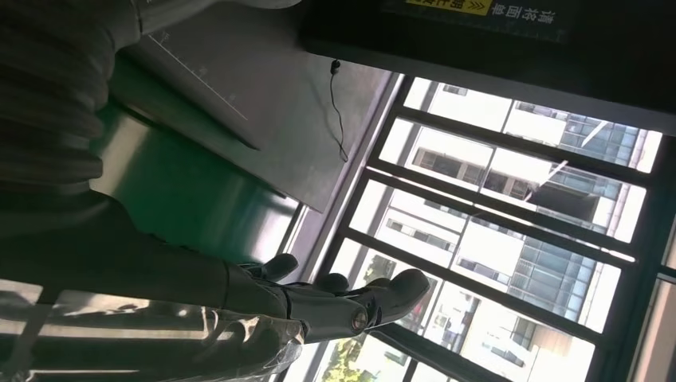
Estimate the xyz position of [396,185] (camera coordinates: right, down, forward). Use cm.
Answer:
(49.4, -8.6, 284.8)

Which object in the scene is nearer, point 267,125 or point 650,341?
point 267,125

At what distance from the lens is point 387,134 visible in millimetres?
3019

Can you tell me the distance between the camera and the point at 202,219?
0.512m

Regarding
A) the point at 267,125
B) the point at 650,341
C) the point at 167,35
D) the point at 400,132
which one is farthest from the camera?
the point at 400,132

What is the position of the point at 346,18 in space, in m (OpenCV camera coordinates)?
(0.012, -0.217, 0.419)

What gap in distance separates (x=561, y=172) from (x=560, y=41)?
2603mm

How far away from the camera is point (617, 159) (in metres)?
2.390

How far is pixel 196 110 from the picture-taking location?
0.370 meters

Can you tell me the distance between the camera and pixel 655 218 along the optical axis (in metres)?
2.180

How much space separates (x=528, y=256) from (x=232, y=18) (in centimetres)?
259.2

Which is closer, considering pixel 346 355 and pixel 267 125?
pixel 267 125

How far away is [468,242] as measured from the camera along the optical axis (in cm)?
255.5

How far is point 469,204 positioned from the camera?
2633 millimetres

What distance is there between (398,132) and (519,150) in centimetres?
97.2

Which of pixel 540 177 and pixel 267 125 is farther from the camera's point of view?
pixel 540 177

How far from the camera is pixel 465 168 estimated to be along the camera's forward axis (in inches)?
108.28

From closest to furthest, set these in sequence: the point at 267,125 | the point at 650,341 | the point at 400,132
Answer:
1. the point at 267,125
2. the point at 650,341
3. the point at 400,132

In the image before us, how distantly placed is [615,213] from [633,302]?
57.3 centimetres

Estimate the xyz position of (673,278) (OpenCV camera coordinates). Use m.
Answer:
(2.026, 0.499, 2.052)

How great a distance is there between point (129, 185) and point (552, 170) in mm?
2828

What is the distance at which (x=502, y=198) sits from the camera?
2.584 metres

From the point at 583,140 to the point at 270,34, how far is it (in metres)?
2.855
